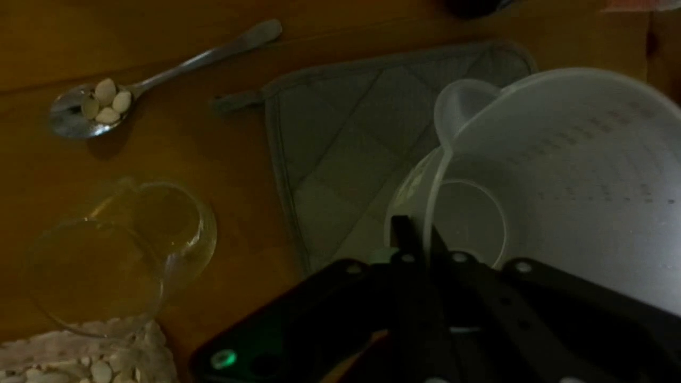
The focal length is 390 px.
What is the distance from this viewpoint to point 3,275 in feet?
1.038

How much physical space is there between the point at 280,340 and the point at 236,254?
9.86 inches

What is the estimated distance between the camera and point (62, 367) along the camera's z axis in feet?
1.005

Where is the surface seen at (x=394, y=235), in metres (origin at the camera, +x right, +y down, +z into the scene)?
(0.021, 0.017, 0.154)

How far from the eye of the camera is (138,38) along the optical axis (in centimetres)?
27.8

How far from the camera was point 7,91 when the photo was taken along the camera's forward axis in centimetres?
28.0

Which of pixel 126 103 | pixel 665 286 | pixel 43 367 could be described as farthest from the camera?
pixel 43 367

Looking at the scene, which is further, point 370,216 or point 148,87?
point 370,216

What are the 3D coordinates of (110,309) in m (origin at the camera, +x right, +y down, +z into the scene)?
(-0.192, 0.096, 0.324)

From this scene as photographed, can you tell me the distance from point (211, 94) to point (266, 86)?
0.042 m

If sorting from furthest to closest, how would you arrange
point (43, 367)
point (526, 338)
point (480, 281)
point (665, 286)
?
point (43, 367)
point (665, 286)
point (480, 281)
point (526, 338)

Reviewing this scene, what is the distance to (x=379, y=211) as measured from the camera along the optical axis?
32.7 centimetres

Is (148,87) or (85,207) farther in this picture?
(85,207)

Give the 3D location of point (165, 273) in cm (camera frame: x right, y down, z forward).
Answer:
(-13.5, 6.1, 29.7)

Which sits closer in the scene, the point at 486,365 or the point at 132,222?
the point at 486,365

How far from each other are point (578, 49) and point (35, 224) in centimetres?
44.5

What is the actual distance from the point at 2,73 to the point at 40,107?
0.102 ft

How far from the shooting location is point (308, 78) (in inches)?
11.48

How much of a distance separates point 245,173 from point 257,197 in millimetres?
22

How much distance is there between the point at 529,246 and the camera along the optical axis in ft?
0.782

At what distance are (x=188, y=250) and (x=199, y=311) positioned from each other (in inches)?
2.63

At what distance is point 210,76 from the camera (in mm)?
288

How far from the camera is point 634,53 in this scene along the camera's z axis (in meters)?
0.307
